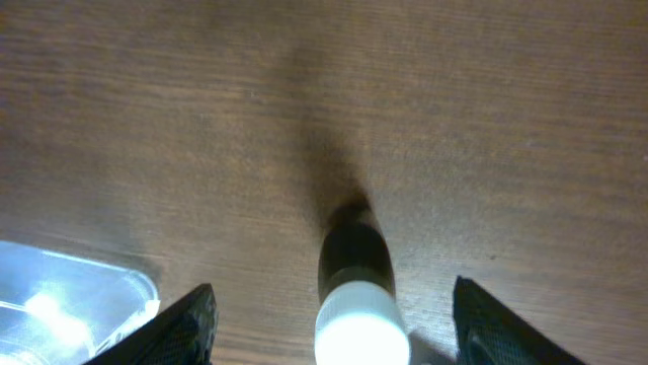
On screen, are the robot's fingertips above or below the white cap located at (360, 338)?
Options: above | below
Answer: above
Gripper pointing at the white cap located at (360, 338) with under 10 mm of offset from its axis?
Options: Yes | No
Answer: No
